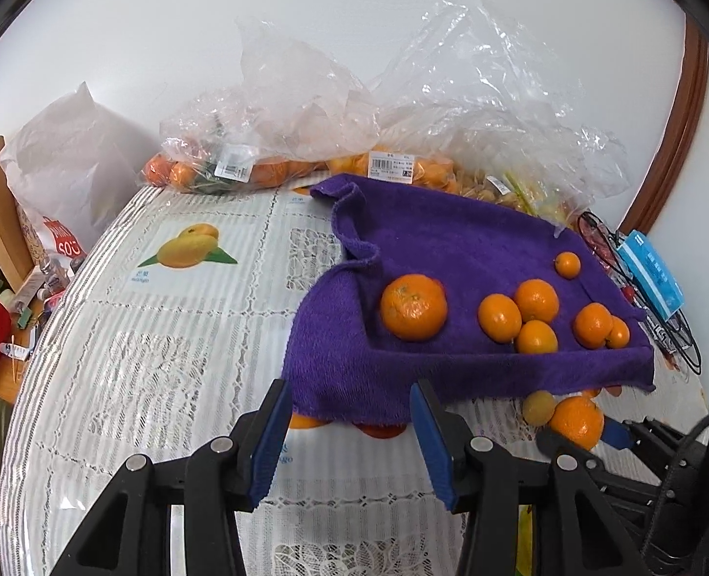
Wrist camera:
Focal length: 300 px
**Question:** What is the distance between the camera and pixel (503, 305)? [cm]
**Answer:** 19.8 centimetres

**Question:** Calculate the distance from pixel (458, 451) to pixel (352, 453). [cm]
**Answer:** 8.7 centimetres

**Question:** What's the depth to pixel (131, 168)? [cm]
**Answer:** 34.4 centimetres

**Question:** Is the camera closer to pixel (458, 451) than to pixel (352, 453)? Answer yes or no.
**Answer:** yes

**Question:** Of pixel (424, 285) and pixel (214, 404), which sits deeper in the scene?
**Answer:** pixel (424, 285)

